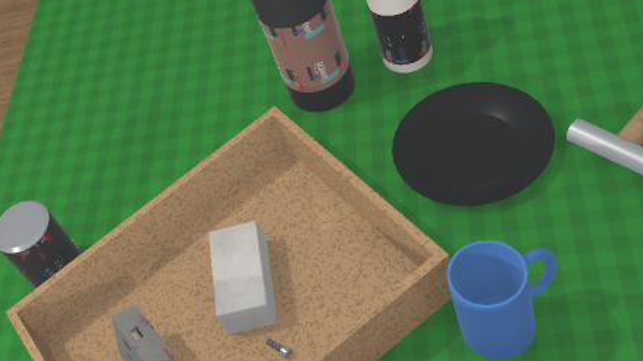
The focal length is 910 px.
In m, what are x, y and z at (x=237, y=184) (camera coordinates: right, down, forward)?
(-0.104, 0.005, 1.129)

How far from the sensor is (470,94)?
3.697 feet

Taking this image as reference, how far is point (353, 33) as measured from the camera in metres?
1.255

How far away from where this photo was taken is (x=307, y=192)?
110.9 centimetres

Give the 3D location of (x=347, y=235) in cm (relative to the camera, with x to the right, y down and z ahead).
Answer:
(2.8, 6.3, 106.0)

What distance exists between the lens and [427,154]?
3.608 ft

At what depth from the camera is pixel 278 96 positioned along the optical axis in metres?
1.220

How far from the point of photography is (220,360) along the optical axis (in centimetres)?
100.2

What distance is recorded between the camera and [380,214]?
99.9cm

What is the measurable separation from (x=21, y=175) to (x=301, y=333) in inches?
19.81

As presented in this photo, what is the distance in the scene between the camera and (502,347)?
916 mm

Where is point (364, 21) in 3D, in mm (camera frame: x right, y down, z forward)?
(59, -218, 1263)

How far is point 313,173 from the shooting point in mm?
1124
